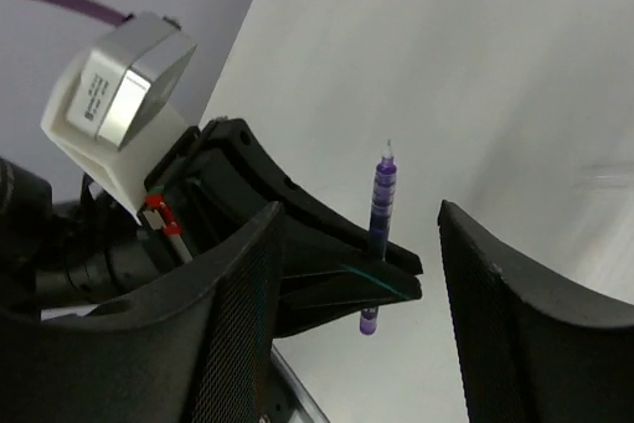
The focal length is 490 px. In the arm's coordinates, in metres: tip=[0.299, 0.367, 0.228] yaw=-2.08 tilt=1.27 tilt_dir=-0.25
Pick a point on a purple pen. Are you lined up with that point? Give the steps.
Purple pen: pixel (385, 182)
Where the gripper would land if lowered vertically: (580, 256)
Offset right in the picture ≈ -0.029 m
Offset up in the picture ≈ 0.023 m
Picture right, in the arm's axes = (cos(yaw), sin(yaw)) = (cos(-2.08), sin(-2.08)) = (-0.487, -0.873)
Picture up, in the arm's axes = (-sin(yaw), cos(yaw)) = (0.873, -0.487)
Move = offset right · picture right + offset up · picture up = -0.029 · (-0.487, -0.873) + 0.023 · (0.873, -0.487) = (0.034, 0.014) m
Target = tip + move = (0.299, 0.367) + (0.034, 0.014) = (0.333, 0.381) m
Length of the move = √(0.034² + 0.014²) = 0.037 m
Lined up (within 0.02 m)? 0.037 ≥ 0.02, so no
